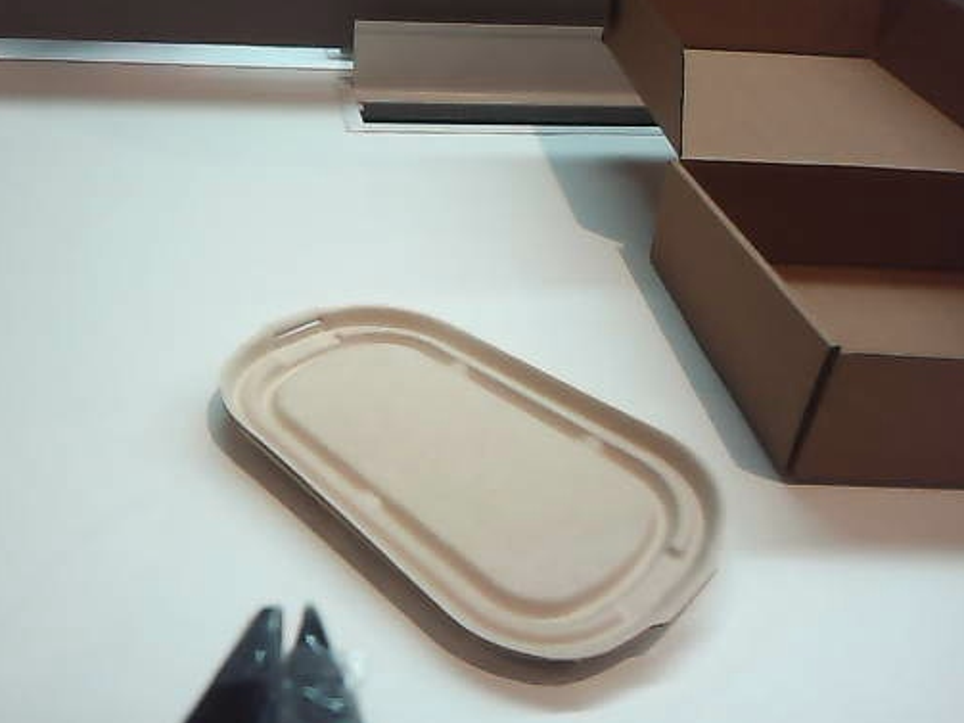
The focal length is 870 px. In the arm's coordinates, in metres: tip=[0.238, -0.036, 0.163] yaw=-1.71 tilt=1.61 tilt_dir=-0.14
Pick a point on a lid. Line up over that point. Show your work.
Lid: at (472, 480)
Spot straight below the gripper: below the image
Error right in the image ≈ 0.048 m
Error up in the image ≈ 0.190 m
Image right, in the arm's axes = (cos(yaw), sin(yaw)) = (cos(-1.71), sin(-1.71)) = (-0.139, -0.990)
Image up, in the arm's axes = (-sin(yaw), cos(yaw)) = (0.990, -0.139)
Move = error right × image right + error up × image up = 0.048 × (-0.139, -0.990) + 0.190 × (0.990, -0.139) = (0.181, -0.074) m
Goal = tip + move = (0.238, -0.036) + (0.181, -0.074) = (0.419, -0.110) m
Length of the move = √(0.181² + (-0.074)²) = 0.196 m
Lined up to begin with (within 0.02 m)? 0.196 ≥ 0.02, so no
